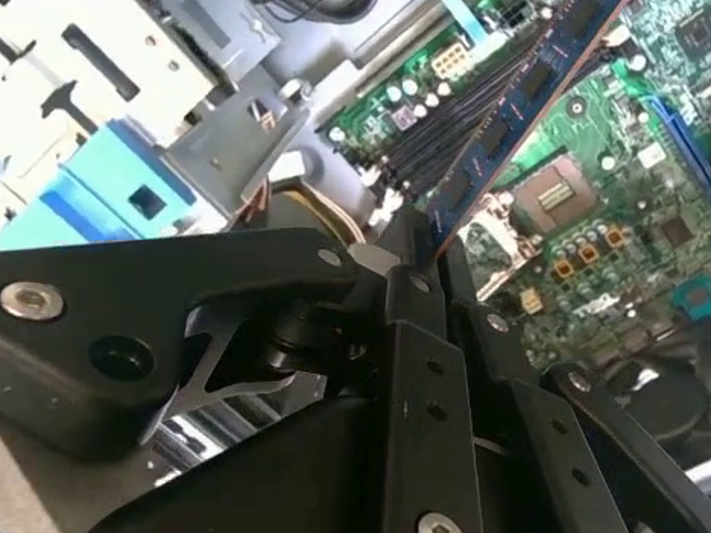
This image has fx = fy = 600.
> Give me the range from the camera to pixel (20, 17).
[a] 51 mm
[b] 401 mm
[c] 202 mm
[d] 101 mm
c
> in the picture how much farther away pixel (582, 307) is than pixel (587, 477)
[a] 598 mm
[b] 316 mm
b
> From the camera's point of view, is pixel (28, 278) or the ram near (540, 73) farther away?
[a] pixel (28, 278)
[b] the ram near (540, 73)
b
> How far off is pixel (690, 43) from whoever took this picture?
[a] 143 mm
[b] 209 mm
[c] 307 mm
c
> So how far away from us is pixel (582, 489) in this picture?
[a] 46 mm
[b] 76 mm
b
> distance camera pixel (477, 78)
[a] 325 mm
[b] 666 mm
a
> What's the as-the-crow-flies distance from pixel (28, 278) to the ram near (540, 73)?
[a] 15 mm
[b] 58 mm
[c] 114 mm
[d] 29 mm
c
